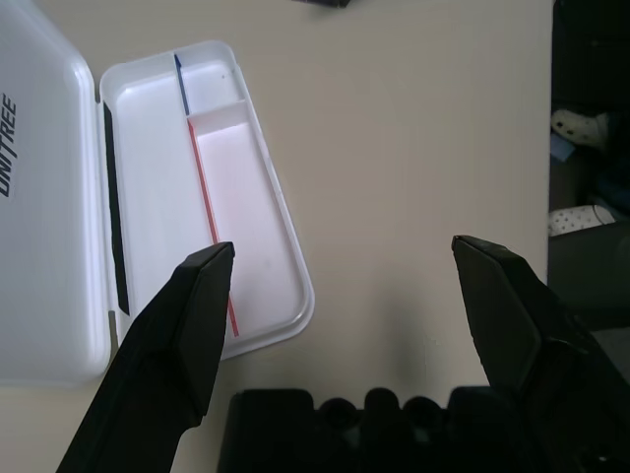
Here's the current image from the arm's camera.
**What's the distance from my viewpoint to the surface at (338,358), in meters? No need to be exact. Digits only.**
0.17

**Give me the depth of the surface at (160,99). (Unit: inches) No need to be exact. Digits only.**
10

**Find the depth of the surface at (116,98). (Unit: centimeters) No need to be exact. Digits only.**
25

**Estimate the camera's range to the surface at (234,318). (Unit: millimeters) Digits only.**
177

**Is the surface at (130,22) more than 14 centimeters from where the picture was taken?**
yep

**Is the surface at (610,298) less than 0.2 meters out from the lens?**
nope

